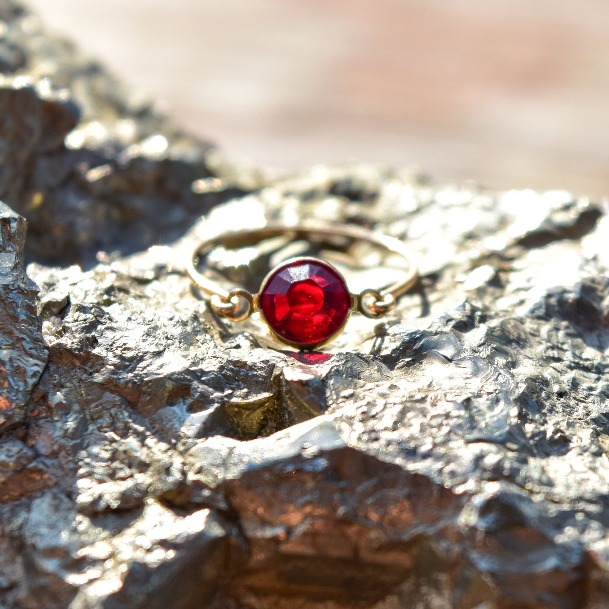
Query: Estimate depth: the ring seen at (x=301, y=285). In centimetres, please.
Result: 8.9
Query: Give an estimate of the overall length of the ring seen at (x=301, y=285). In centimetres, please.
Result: 1.8
